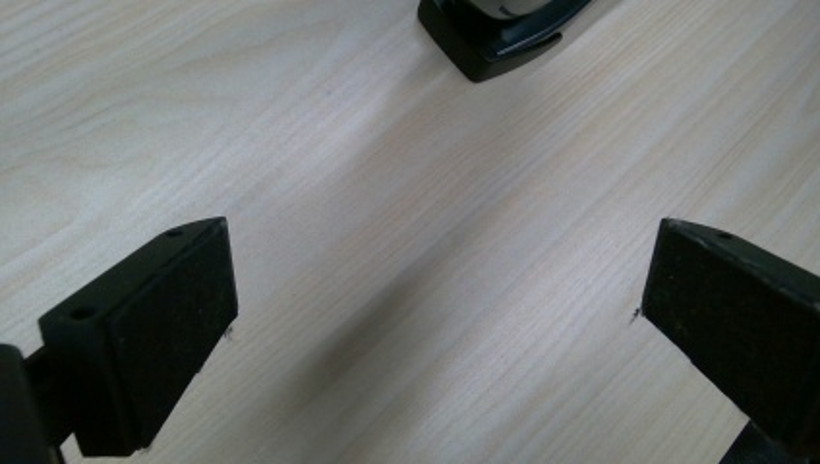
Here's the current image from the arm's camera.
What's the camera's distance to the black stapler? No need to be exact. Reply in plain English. From the viewpoint of this photo, the black stapler is 17 cm away.
